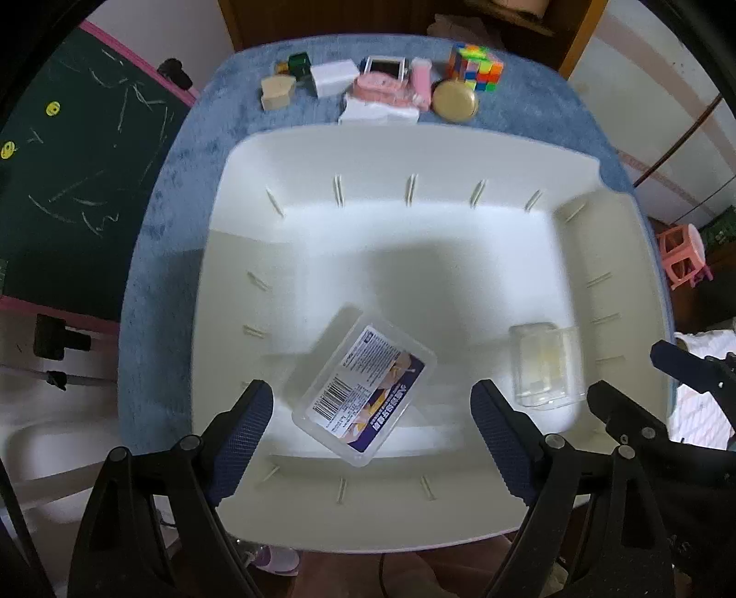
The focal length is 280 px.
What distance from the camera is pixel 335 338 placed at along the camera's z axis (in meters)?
0.207

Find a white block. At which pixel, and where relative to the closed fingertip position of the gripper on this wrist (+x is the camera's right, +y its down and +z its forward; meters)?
(334, 78), offset (-0.040, -0.301, 0.118)

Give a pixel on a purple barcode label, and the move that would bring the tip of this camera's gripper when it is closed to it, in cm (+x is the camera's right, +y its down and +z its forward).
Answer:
(366,389), offset (-0.1, 1.5, 3.6)

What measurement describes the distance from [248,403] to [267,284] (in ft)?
0.444

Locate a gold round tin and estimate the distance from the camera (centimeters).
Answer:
[456,101], 23.9 centimeters

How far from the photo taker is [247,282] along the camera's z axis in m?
0.183

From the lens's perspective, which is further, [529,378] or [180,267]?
[180,267]

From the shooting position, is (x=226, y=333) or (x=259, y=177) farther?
(x=259, y=177)

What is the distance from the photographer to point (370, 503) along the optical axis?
150 millimetres

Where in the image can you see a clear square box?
(545, 368)

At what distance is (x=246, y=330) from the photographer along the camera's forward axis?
179 millimetres

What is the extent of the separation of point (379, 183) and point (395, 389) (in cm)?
15.4

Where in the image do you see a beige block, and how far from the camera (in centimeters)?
(276, 92), 25.0 centimeters

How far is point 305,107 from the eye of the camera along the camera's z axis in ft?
0.880

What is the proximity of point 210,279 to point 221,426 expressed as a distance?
0.089m

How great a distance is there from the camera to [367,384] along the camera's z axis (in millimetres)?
167

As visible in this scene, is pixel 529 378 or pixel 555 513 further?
pixel 529 378

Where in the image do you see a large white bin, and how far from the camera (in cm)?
(460, 152), 17.1 cm

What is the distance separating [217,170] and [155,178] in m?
0.265

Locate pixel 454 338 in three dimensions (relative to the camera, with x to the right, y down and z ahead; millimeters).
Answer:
(65, 24, 207)

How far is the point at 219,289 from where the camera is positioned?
147 mm

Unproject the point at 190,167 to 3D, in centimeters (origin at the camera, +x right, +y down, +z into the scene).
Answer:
(-20.7, -16.3, 25.1)

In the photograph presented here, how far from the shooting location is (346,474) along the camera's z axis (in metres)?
0.183
